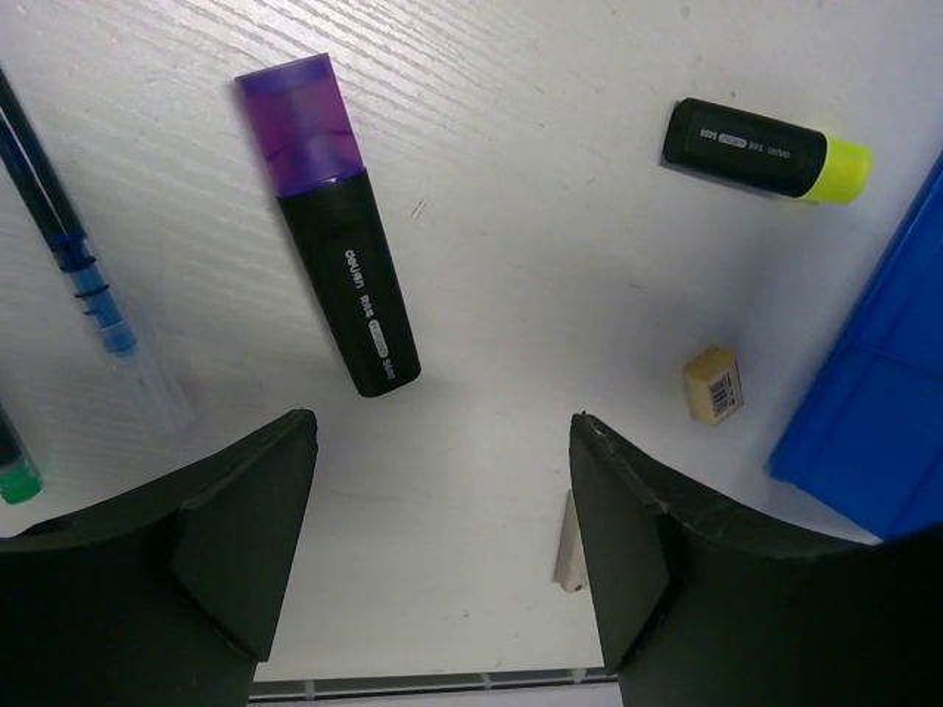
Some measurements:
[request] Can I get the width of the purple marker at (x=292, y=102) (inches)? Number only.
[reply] 1.0
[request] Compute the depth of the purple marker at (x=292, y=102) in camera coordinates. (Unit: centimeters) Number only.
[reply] 15.4
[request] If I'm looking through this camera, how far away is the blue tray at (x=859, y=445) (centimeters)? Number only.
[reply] 29.6
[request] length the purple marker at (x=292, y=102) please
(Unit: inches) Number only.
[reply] 4.1
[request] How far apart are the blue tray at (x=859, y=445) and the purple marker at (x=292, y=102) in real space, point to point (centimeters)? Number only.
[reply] 31.1
